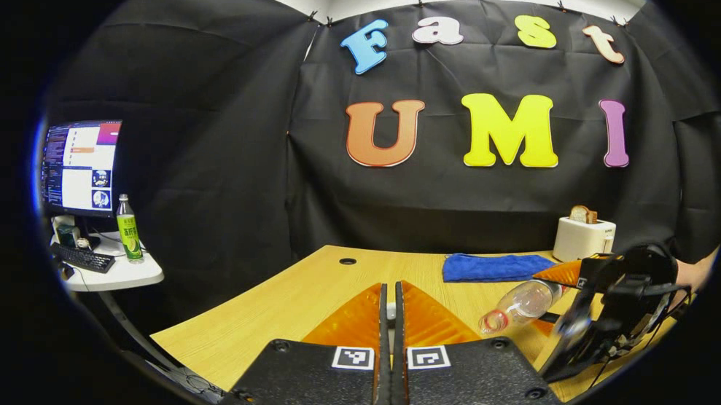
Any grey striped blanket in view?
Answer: no
Estimate, in the real 3D scene, the distance from the blue cloth at column 497, row 266 to pixel column 413, row 270. Roughly is fine.
Answer: 239 millimetres
Taking 200 millimetres as the threshold, is the white toaster beyond it from the camera?
Answer: yes
Find the wooden table. Give the pixel, then the depth in mm.
Answer: column 279, row 304, 411 millimetres
